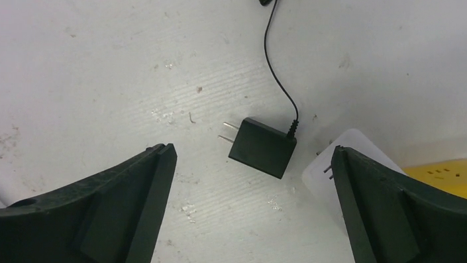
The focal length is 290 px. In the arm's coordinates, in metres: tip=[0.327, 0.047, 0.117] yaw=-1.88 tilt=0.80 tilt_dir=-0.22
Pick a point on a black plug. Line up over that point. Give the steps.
Black plug: at (263, 148)
Going straight down, the gripper lands at: (263, 129)
Offset right in the picture ≈ -0.001 m
Offset up in the picture ≈ -0.015 m
Picture right, in the arm's axes = (cos(yaw), sin(yaw)) = (cos(-1.88), sin(-1.88)) = (-0.304, -0.953)
Picture up, in the arm's axes = (-sin(yaw), cos(yaw)) = (0.953, -0.304)
Move = offset right · picture right + offset up · picture up = -0.001 · (-0.304, -0.953) + (-0.015) · (0.953, -0.304) = (-0.014, 0.006) m
Target = tip + move = (0.327, 0.047) + (-0.014, 0.006) = (0.313, 0.053) m
Distance to move = √((-0.014)² + 0.006²) = 0.015 m
Lined up before moving (within 0.02 m)? 0.015 < 0.02, so yes
